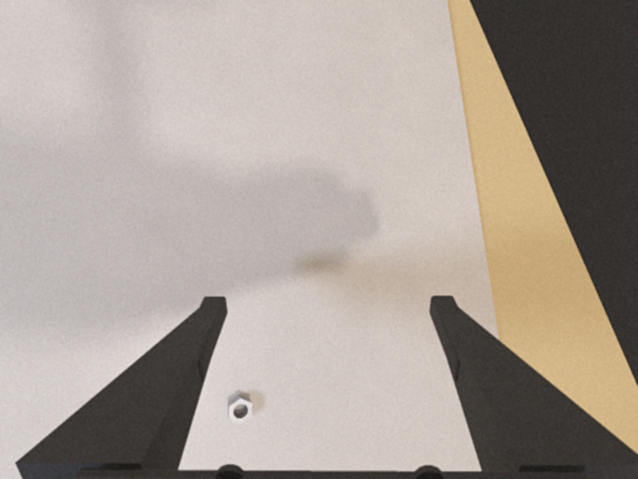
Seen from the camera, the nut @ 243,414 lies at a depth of 18.5cm.
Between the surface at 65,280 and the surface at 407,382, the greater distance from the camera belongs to the surface at 407,382.
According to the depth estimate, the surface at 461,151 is 21.7cm from the camera.
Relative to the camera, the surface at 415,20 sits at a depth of 20.3cm.
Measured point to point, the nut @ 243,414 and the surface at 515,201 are 17.5cm apart.
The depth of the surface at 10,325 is 15.7cm.
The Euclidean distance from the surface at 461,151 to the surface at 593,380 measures 16.7cm.
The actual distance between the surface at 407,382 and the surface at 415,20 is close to 17.5cm.
